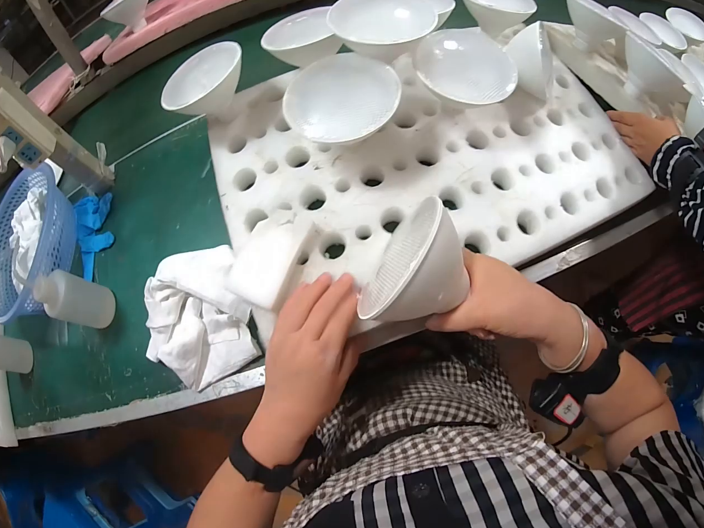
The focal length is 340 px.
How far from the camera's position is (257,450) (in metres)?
0.28

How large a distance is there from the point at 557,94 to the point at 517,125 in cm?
11.2

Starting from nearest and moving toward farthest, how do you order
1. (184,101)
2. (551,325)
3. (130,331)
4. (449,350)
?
(551,325) < (184,101) < (130,331) < (449,350)

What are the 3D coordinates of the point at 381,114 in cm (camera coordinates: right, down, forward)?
(2.6, -14.0, 29.7)

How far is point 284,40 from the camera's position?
1.201 feet

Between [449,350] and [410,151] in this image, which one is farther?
[449,350]

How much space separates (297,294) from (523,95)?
39.8 centimetres

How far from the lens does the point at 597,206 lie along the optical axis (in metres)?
0.34

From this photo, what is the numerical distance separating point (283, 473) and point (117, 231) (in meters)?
0.41

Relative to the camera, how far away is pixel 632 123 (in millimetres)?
320

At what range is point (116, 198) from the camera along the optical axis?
45.0 cm

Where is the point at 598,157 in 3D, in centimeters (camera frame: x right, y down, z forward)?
(32.9, -14.7, 35.5)

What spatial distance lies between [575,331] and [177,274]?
40.5cm

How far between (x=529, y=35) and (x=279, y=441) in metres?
0.53

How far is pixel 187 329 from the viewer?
0.35 metres

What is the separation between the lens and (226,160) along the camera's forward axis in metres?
0.40

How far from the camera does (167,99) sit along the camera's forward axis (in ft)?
1.15

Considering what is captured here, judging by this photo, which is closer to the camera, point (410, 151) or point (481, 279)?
point (481, 279)

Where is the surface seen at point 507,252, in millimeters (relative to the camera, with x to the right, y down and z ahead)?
(166, -13, 339)

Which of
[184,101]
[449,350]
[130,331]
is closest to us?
[184,101]

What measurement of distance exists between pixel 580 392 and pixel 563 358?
0.183 ft

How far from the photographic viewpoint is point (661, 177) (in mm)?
280

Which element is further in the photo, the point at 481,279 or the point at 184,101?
the point at 184,101
